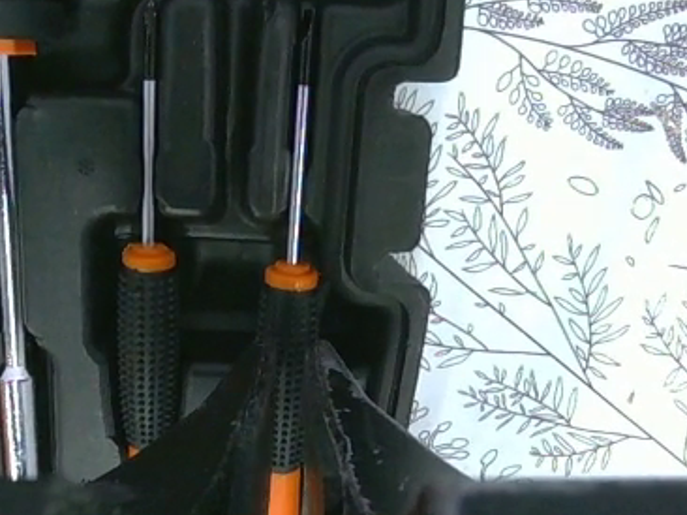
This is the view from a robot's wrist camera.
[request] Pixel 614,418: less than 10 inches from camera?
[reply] yes
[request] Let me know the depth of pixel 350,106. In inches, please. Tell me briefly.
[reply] Somewhere near 5.5 inches.
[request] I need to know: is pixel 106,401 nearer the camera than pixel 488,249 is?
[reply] yes
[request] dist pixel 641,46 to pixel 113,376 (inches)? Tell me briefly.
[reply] 5.6 inches or so.
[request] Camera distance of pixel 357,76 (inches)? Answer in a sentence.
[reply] It's about 5.5 inches away.
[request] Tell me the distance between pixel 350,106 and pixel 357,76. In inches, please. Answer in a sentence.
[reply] They're about 0.2 inches apart.
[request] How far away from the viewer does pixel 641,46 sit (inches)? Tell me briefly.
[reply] About 6.8 inches from the camera.
